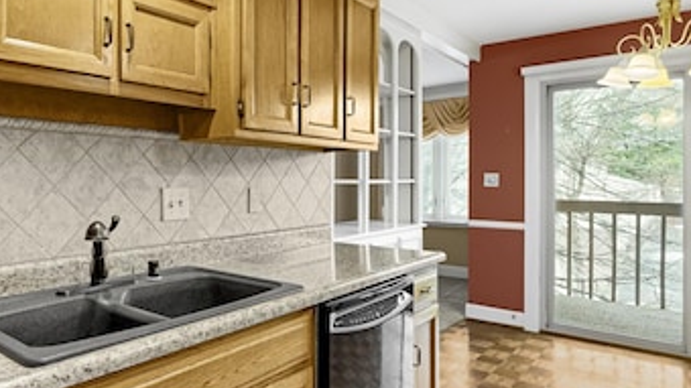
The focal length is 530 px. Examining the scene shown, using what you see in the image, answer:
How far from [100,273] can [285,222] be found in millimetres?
1085

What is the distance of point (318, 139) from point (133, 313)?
1.13 meters

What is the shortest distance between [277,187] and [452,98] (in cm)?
455

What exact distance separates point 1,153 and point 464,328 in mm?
3840

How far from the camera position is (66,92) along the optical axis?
4.70 feet

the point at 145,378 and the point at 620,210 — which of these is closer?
the point at 145,378

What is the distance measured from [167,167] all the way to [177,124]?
6.3 inches

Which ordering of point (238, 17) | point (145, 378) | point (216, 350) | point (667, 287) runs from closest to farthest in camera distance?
point (145, 378)
point (216, 350)
point (238, 17)
point (667, 287)

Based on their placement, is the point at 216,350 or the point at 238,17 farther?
the point at 238,17

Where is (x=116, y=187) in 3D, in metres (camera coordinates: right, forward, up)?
(-0.76, 1.64, 0.02)

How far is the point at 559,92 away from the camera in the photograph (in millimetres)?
4407

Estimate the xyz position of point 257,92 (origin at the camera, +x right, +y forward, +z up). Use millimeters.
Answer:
(-322, 1806, 358)

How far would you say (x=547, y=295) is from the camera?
4.48 meters

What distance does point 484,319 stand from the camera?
468 cm

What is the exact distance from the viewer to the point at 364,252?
7.72 ft

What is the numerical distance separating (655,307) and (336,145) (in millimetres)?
3066

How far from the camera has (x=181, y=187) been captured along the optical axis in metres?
1.88

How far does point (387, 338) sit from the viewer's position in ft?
6.25

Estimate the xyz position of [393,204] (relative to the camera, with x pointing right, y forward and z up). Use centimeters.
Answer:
(26, 341, -6)

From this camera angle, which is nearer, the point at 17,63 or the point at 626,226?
the point at 17,63

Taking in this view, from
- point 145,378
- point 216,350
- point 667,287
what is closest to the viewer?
point 145,378

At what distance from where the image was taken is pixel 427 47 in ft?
14.0

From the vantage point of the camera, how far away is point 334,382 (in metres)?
1.65
